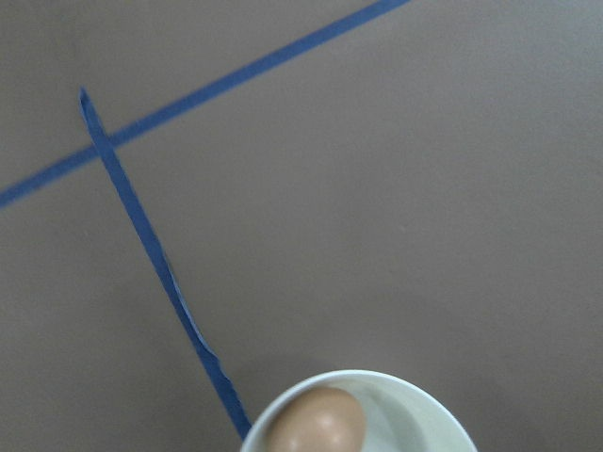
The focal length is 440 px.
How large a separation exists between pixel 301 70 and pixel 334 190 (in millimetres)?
85

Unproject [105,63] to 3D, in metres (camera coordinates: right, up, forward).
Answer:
(-0.130, 0.109, 0.290)

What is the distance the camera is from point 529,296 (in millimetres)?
265

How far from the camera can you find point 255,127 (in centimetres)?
28.4

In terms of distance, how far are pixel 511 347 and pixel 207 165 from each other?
0.708 feet

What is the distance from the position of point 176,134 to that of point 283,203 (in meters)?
0.083

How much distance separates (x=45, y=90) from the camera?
28.6cm

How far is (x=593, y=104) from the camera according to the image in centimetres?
28.7

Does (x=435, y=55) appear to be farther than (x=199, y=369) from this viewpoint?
Yes

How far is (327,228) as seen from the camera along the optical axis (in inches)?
10.72

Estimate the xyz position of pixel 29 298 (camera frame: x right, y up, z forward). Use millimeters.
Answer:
(-164, -42, 263)

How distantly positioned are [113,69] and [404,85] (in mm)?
192

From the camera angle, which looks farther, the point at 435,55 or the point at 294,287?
the point at 435,55

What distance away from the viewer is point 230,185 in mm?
277

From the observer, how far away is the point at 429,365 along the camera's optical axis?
0.258 meters

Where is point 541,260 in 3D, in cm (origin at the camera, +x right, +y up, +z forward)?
(14.7, -2.0, 26.9)

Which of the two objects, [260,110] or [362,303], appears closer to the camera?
[362,303]

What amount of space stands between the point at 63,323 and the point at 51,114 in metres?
0.134

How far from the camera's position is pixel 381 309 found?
264mm

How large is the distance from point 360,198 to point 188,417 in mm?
165

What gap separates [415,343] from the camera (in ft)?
0.853
